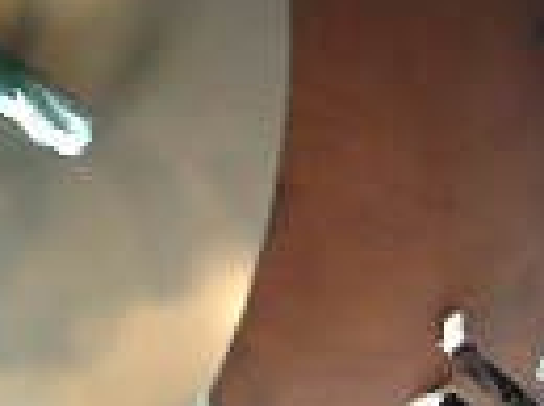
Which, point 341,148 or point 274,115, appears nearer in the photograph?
point 274,115

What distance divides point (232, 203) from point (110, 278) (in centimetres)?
8.0

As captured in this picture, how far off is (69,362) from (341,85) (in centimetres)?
102.1

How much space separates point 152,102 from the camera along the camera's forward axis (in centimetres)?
15.4

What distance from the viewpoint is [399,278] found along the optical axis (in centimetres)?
117.4

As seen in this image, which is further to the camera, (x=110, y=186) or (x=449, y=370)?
(x=449, y=370)

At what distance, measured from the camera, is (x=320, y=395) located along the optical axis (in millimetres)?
1174

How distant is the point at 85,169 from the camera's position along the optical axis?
0.15 meters

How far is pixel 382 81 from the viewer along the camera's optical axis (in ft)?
3.36

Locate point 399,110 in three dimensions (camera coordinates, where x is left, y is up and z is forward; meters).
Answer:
(-0.444, 0.338, 1.058)

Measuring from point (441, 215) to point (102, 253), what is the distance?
1.29 metres

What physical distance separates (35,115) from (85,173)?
39mm

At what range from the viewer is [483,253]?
1.28m

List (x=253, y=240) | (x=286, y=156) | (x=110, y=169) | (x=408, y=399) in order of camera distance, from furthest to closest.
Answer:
1. (x=408, y=399)
2. (x=286, y=156)
3. (x=253, y=240)
4. (x=110, y=169)

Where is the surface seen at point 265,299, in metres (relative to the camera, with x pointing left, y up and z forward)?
(0.024, -0.327, 1.040)

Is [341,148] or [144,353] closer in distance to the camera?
[144,353]

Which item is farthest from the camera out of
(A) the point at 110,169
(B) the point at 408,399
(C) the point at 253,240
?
(B) the point at 408,399

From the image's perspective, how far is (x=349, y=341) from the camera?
1162 millimetres

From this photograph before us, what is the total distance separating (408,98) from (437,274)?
29.17 inches

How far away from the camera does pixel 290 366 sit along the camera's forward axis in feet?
3.64

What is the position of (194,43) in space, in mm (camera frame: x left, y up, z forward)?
(40, 82, 154)

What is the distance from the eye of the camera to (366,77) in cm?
100.8

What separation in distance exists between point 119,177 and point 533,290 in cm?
217.8
